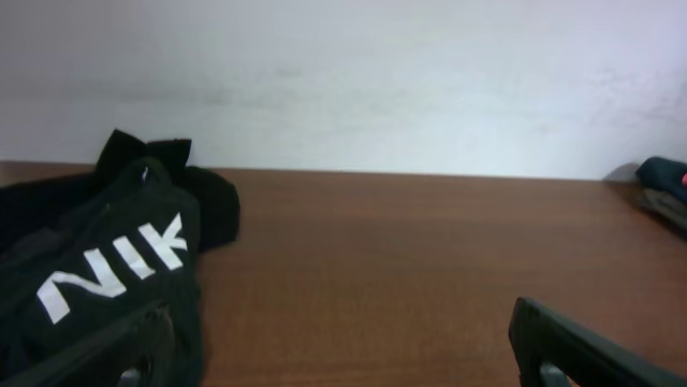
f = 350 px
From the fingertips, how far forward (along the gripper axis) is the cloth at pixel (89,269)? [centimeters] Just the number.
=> 21.4
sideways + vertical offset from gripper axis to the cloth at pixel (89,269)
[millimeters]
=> 262 left, then 154 down
